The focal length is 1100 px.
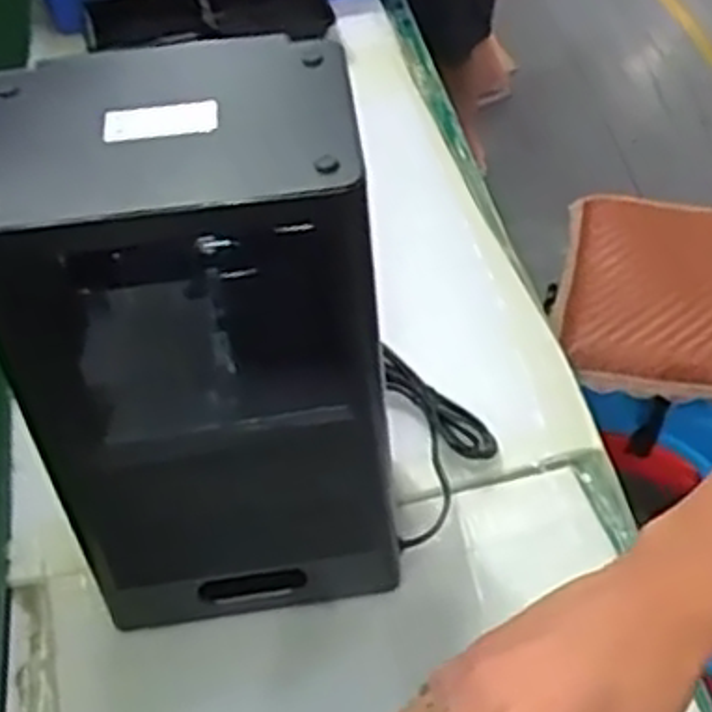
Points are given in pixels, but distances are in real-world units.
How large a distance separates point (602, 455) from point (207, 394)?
35.5 cm

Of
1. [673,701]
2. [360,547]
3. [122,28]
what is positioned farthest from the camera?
[122,28]

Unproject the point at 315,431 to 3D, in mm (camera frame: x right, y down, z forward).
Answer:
(-22, 42, 634)

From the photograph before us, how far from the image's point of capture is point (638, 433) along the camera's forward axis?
1194mm

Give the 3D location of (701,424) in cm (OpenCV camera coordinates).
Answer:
(35.7, 7.1, 112.6)

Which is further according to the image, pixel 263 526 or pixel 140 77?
pixel 263 526

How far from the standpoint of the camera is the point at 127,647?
758 mm

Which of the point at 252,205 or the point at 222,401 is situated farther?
the point at 222,401

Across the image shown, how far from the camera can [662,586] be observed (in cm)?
43.1

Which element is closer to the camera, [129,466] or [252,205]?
[252,205]

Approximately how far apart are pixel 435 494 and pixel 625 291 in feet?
1.566

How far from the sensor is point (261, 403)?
24.15 inches

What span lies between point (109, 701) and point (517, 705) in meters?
0.393

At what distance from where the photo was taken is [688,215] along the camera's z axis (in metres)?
1.302

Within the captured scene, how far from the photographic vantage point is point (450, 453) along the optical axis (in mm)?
822

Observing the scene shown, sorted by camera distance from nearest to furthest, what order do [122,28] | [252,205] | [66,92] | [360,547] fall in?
1. [252,205]
2. [66,92]
3. [360,547]
4. [122,28]

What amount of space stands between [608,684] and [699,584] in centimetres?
5.2

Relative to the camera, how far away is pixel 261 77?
22.72 inches

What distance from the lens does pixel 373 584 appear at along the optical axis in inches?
29.82

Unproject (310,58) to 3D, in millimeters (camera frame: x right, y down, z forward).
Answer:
(-25, -158, 581)

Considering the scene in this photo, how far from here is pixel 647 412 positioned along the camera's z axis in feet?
3.909

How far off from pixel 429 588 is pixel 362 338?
0.250 meters

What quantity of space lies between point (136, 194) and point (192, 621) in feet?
1.167
